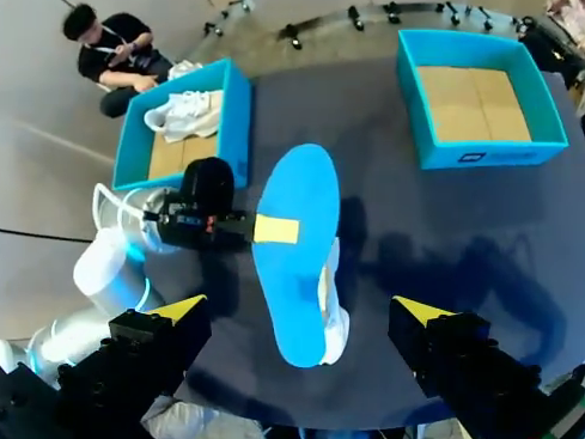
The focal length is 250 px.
point (316, 19) distance to camera = 1.51 metres
estimated depth of point (132, 116) = 0.61 metres
straight-line distance point (403, 237) to point (316, 19) = 1.90 metres
